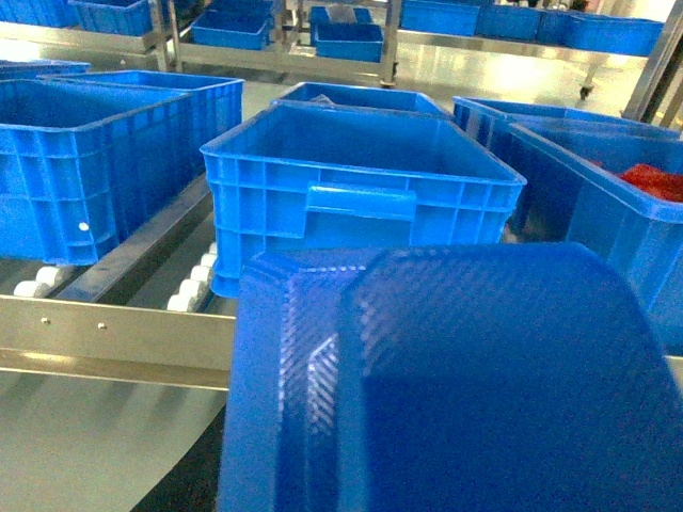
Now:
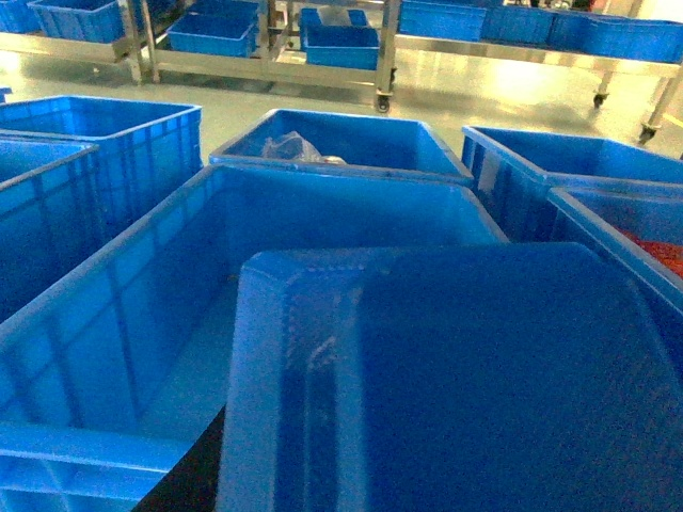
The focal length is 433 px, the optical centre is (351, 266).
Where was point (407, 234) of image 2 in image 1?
[409, 156]
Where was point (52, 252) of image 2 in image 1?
[169, 158]
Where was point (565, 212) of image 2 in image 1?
[517, 135]
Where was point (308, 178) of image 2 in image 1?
[340, 114]
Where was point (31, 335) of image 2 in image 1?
[227, 145]
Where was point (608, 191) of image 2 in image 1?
[552, 125]
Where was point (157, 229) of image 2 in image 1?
[258, 125]
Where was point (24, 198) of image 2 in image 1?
[160, 116]
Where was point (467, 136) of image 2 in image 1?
[457, 103]
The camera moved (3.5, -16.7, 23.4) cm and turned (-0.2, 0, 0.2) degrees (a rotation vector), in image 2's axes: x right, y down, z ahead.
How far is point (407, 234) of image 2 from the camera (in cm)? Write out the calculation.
In image 1: (409, 156)
Lens distortion: small
Without the rotation = (409, 156) rotated by (0.2, 0, -0.2) degrees = (409, 154)
Disparity in y = 154 - 234 = -80 px
Pixels from centre = 154 - 266 = -112 px
Depth = (focal length * move down - pixels from centre * move ahead) / disparity = (433 * (-16.7) - (-112) * 23.4) / (-80) = (-7231.1 - (-2620.8)) / (-80) = -4610.3 / (-80) = 57.6 cm
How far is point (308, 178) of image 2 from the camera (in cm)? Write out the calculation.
In image 1: (340, 114)
Lens distortion: small
Without the rotation = (340, 114) rotated by (0.2, 0, -0.2) degrees = (339, 112)
Disparity in y = 112 - 178 = -66 px
Pixels from centre = 112 - 266 = -154 px
Depth = (focal length * move down - pixels from centre * move ahead) / disparity = (433 * (-16.7) - (-154) * 23.4) / (-66) = (-7231.1 - (-3603.6)) / (-66) = -3627.5 / (-66) = 55.0 cm
